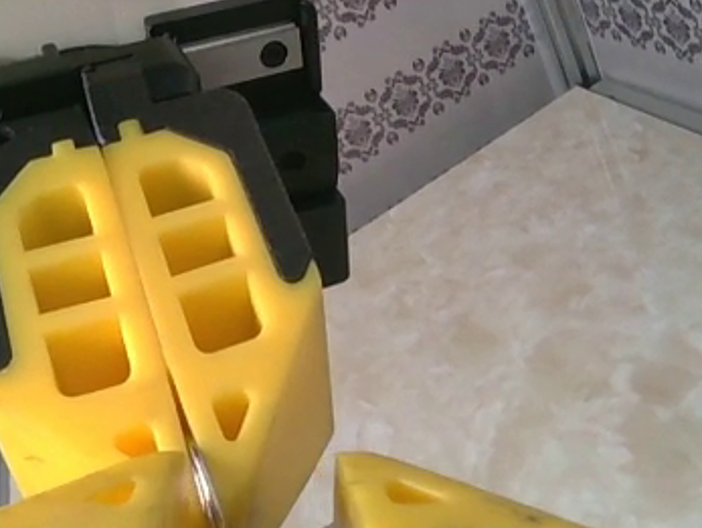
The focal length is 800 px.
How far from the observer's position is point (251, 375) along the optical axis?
107mm

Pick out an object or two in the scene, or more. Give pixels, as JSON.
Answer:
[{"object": "pinched wire", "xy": [215, 504]}]

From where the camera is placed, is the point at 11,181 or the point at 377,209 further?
the point at 377,209

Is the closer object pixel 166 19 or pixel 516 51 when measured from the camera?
pixel 166 19

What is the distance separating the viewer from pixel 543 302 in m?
0.65

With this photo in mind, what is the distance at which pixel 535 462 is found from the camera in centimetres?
55.0

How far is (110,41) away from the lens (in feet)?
0.50

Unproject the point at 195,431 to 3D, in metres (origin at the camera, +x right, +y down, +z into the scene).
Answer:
(-0.020, 0.021, 0.103)

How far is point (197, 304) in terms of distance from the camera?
0.371 ft

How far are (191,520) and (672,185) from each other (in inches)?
26.11

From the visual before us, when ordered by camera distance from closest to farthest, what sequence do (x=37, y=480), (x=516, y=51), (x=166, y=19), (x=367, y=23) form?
(x=37, y=480)
(x=166, y=19)
(x=367, y=23)
(x=516, y=51)

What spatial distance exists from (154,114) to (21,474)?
0.198 feet

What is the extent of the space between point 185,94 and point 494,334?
53.6 centimetres

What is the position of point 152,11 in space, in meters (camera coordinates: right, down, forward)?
(-0.040, -0.051, 0.155)

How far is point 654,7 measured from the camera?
730 millimetres

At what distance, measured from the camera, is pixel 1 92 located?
133 millimetres

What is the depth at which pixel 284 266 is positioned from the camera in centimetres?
11.6
